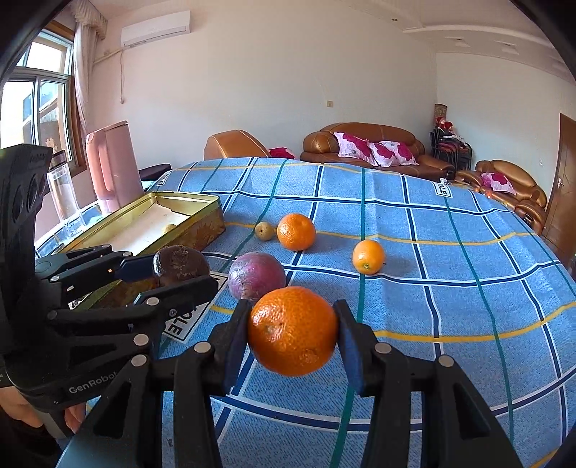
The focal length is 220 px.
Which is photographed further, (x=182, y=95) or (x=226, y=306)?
(x=182, y=95)

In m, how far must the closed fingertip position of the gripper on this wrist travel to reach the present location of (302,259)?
0.132

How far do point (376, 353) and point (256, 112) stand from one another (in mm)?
2689

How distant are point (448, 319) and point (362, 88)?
3.321 m

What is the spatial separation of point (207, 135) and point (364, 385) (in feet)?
8.651

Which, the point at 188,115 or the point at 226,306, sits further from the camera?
the point at 188,115

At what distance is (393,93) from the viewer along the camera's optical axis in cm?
254.6

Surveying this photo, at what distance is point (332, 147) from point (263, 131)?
2.734 ft

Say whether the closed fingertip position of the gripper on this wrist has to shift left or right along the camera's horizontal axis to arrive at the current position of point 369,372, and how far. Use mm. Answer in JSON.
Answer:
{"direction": "right", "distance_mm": 26}

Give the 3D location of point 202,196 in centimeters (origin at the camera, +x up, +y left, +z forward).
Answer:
(8.0, 13.8, 32.1)

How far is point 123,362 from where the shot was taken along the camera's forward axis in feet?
0.194

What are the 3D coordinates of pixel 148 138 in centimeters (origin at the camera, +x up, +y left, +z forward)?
(121.6, 158.2, 185.6)

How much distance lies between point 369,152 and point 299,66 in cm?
138.0

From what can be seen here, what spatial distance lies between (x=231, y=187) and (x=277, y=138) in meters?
2.380

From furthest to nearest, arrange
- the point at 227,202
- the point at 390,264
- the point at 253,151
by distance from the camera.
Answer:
the point at 253,151 → the point at 227,202 → the point at 390,264

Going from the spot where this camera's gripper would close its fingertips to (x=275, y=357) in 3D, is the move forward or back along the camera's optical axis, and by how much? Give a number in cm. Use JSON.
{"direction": "back", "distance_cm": 4.2}

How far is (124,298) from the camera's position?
174 mm

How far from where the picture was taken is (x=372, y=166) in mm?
2029

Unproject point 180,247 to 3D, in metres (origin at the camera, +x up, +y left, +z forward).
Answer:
(0.001, 0.076, 0.139)

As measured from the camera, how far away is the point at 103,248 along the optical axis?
0.412 feet

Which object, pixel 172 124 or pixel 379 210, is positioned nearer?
pixel 379 210

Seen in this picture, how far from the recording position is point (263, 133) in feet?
7.725

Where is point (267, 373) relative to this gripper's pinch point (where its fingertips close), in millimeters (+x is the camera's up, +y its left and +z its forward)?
(-55, 18, 14)

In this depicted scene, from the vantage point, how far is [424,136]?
3.114m

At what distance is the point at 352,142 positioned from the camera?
2183 mm

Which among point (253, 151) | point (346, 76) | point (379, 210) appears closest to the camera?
point (379, 210)

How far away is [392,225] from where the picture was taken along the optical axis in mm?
303
